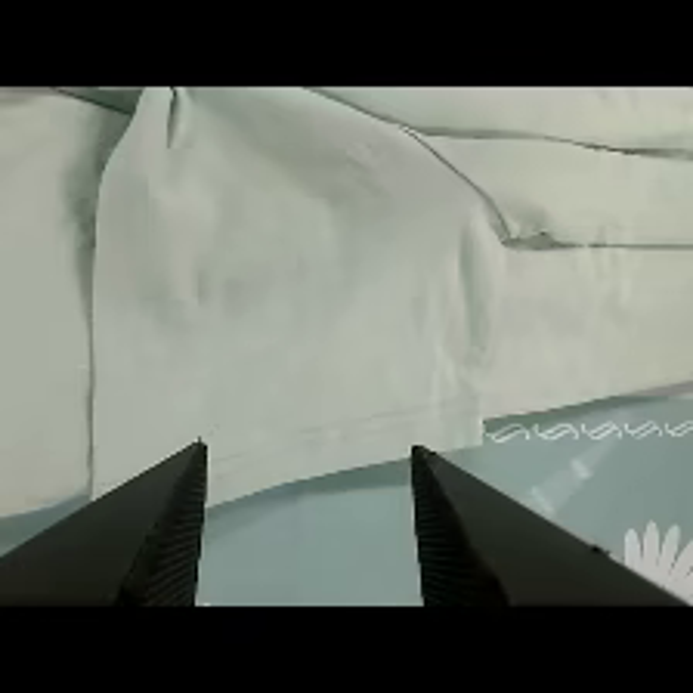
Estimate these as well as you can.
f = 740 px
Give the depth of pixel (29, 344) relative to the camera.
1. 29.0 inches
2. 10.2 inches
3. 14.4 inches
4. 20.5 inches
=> 2
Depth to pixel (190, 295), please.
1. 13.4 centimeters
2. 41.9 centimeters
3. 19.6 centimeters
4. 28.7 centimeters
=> 4
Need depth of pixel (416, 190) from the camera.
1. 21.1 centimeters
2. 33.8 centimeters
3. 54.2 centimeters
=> 2
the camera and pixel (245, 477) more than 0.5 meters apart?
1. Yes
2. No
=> 2
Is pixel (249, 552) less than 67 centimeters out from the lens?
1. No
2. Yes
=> 2
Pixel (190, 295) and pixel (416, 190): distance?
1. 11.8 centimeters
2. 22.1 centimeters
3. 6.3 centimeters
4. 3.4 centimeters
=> 1
